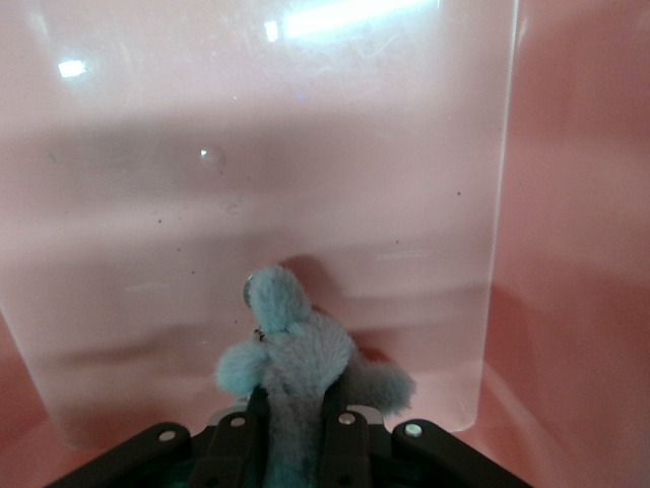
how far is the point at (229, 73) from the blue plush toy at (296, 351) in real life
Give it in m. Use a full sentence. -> As the crow flies, the blue plush toy at (296, 351) to the point at (229, 73) is 0.099m.
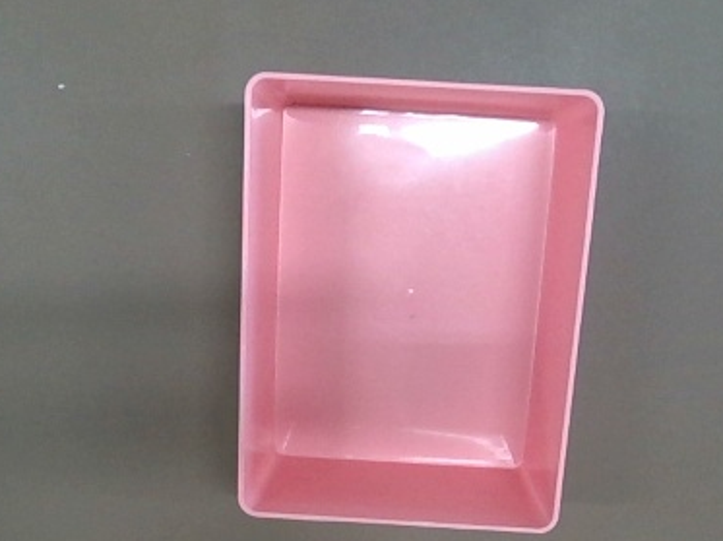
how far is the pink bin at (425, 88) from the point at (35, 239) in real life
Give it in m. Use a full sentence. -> As the crow flies, the point at (35, 239) to the pink bin at (425, 88) is 0.349m.
